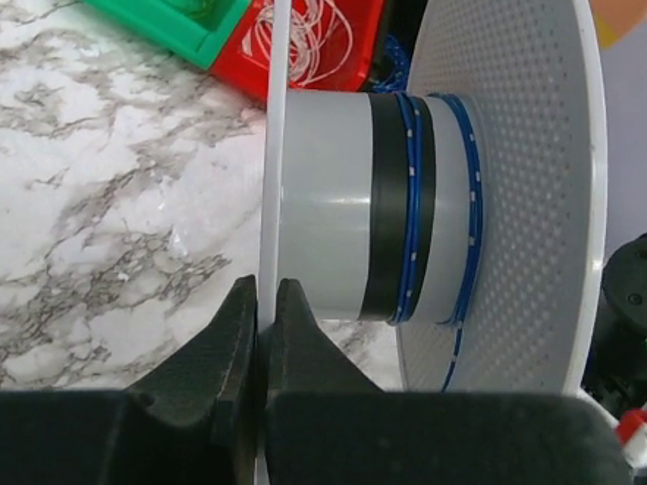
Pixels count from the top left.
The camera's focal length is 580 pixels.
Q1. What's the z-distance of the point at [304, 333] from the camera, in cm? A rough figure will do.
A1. Somewhere near 10 cm.

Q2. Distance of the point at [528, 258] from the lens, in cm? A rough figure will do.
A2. 14 cm from the camera.

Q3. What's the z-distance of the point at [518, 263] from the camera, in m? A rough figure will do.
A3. Its depth is about 0.15 m.

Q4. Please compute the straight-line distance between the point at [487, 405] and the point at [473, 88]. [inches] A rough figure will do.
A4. About 6 in, straight-line.

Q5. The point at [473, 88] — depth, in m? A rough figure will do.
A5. About 0.17 m.

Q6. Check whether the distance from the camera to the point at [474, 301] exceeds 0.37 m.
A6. Nope

